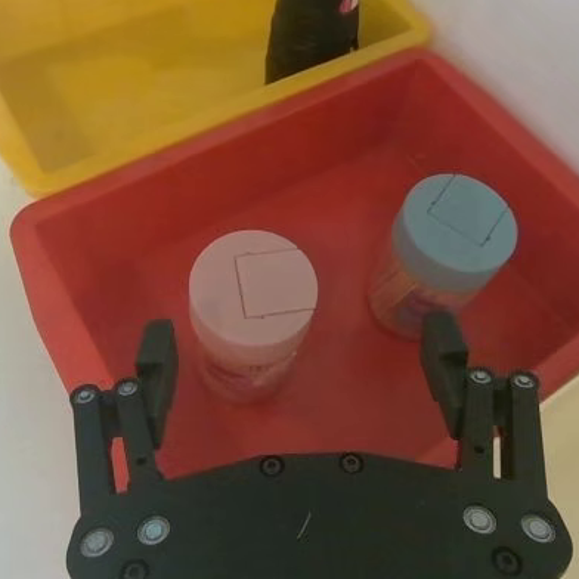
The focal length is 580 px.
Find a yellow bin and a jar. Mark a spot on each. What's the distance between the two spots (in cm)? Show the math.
Yellow bin: at (90, 65), depth ≈ 38.3 cm
Jar: at (452, 240), depth ≈ 23.8 cm
Difference in the image plane ≈ 22.5 cm
Depth difference = 38.3 - 23.8 = 14.5 cm
Total distance = sqrt(difference in the image plane^2 + depth difference^2) = sqrt(22.5^2 + 14.5^2) = 26.8 cm
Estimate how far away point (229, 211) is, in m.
0.323
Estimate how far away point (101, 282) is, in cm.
29.7
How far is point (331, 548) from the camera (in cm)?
10.0
